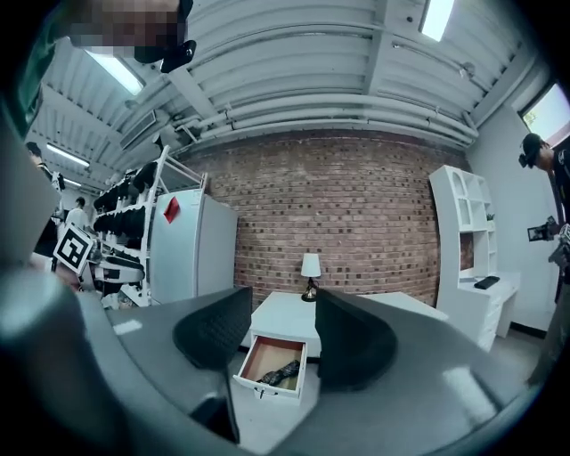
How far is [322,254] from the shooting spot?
1.154 meters

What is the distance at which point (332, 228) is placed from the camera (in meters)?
1.173

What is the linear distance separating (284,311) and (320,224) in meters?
0.766

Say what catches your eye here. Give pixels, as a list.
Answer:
- umbrella (280, 373)

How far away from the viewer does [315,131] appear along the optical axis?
1365mm

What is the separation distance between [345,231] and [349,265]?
31.2 cm

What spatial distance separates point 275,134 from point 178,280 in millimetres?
1714

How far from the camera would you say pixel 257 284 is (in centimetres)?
121.4

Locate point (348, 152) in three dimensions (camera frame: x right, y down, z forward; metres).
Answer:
(0.678, -0.734, 1.253)

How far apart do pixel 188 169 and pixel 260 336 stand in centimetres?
160.1

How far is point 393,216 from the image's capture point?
42.40 inches

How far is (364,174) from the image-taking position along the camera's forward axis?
119.0 centimetres

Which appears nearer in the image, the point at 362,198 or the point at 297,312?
the point at 297,312

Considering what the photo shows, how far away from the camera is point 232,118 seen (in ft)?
4.109

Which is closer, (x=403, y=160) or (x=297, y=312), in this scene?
(x=297, y=312)

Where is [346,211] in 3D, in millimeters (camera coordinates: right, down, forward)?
(574, -99, 1171)

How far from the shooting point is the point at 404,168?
3.642 ft

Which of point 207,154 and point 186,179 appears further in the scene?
point 207,154
